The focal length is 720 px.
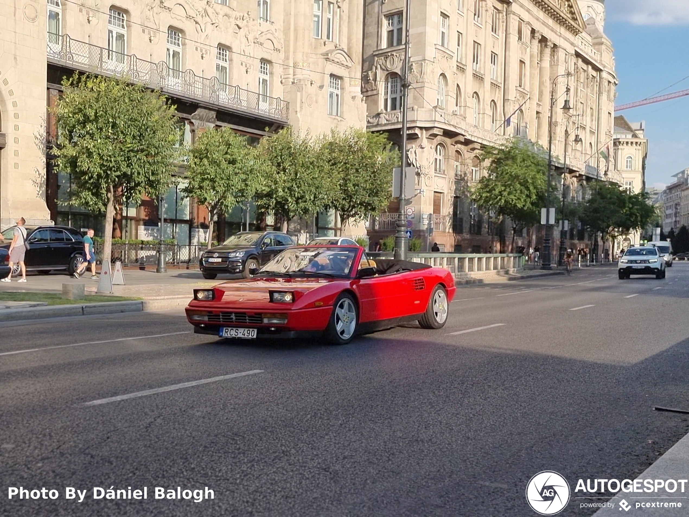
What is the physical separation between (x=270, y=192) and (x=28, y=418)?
1174 inches

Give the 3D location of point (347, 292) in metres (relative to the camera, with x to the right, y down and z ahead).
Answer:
(0.04, 0.46, 9.75)

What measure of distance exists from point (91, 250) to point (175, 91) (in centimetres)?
1183

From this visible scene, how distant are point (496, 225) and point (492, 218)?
6.18ft

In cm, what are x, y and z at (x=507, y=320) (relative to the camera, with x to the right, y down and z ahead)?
(315, 120, 1387)

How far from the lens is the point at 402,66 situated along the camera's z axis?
1951 inches

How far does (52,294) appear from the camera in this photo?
1633cm

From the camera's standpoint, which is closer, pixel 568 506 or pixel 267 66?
pixel 568 506

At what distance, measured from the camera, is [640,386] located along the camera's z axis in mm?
7625

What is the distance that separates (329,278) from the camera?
9914mm

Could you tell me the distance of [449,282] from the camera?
489 inches

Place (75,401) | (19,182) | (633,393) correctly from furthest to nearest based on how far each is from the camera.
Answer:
(19,182)
(633,393)
(75,401)

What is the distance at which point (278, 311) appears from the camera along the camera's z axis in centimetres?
890

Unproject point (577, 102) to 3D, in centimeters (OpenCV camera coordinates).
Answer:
(2494, -1665, 7712)

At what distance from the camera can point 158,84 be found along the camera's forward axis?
3238cm

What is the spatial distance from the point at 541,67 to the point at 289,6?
34116mm

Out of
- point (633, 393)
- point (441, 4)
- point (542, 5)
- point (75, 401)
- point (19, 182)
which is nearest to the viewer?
point (75, 401)

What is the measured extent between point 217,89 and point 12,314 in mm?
25045

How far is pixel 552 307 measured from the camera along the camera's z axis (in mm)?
17391

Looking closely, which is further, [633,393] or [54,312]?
[54,312]

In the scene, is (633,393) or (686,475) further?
(633,393)

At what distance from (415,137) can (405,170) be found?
22474 millimetres

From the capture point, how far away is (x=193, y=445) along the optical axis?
4.85 meters
